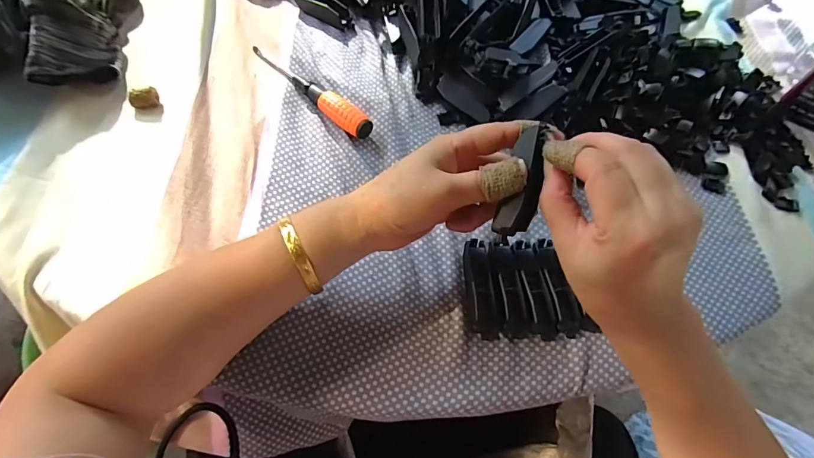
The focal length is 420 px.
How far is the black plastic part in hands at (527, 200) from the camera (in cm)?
25.7
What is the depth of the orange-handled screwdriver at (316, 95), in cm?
38.6
